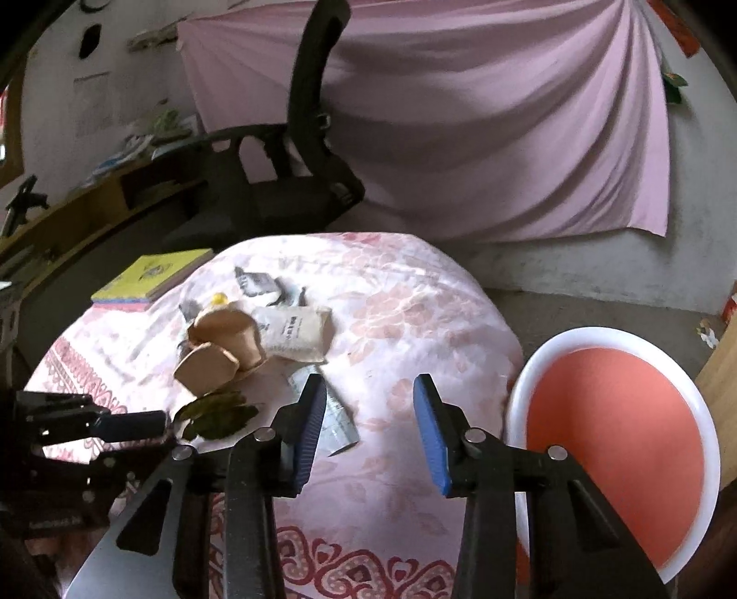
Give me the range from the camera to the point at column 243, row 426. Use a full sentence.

Looking through the camera, the point at column 243, row 426 is about 14.4 centimeters away.

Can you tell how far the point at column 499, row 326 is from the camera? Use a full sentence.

Seen from the camera, the point at column 499, row 326 lies at a depth of 22.5 centimeters.

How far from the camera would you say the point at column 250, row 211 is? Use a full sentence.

The point at column 250, row 211 lies at roughly 47.7 centimeters from the camera.

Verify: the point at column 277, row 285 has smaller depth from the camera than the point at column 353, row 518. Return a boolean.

false

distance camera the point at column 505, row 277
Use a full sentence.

The depth of the point at column 505, row 277 is 106.7 centimeters.

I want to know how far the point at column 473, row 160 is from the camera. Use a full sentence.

Looking through the camera, the point at column 473, row 160 is about 79.5 centimeters away.

